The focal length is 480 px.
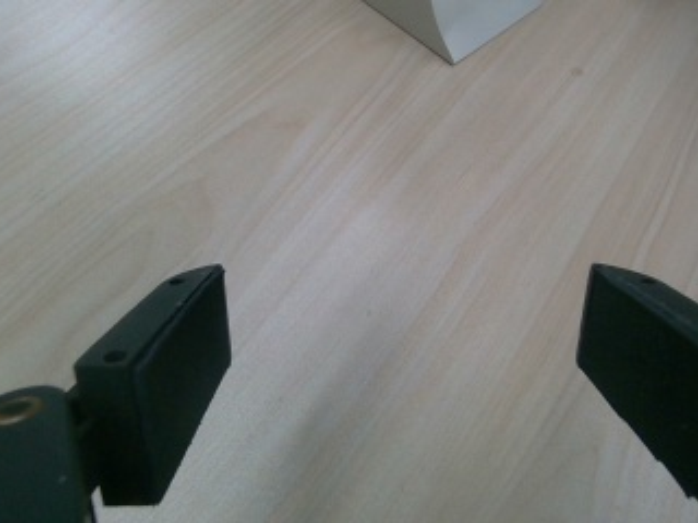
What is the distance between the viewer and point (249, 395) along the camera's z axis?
6.54 inches

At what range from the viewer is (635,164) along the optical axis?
0.218 metres

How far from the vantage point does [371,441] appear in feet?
0.528

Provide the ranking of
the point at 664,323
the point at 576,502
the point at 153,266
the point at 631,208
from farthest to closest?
the point at 631,208 > the point at 153,266 > the point at 576,502 > the point at 664,323

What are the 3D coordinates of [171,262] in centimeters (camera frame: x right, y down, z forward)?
(-7.0, 0.0, 18.7)

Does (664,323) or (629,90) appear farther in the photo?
(629,90)

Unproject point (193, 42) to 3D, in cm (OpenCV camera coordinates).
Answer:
(-7.9, -11.1, 24.0)

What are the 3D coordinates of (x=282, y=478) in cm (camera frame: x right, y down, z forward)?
(-2.2, 7.1, 15.5)

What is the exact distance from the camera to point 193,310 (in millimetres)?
84

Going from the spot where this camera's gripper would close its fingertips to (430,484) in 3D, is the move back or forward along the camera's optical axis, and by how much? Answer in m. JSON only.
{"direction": "forward", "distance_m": 0.042}

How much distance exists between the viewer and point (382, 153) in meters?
0.214

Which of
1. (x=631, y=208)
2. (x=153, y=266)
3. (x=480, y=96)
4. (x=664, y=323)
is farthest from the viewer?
(x=480, y=96)

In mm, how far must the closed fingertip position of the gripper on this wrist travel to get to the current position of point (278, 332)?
76

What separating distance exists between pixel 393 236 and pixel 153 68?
0.476 feet

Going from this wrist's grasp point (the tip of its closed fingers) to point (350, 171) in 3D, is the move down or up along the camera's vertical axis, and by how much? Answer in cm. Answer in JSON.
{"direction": "up", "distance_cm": 4.7}

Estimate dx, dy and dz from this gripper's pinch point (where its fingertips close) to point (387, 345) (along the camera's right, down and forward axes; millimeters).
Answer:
(2, 24, 62)

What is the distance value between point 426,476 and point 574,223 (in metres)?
0.122

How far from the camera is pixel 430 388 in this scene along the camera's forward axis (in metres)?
0.169

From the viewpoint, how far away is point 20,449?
0.183 feet

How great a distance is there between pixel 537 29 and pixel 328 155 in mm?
145

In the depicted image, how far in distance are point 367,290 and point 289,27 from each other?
0.154 m

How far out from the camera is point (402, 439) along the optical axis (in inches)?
6.36

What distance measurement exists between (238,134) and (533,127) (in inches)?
5.47

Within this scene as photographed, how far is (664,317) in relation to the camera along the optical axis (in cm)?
7.5

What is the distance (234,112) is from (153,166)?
4.5cm

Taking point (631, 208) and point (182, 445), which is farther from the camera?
point (631, 208)

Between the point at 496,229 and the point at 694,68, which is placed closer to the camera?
the point at 496,229
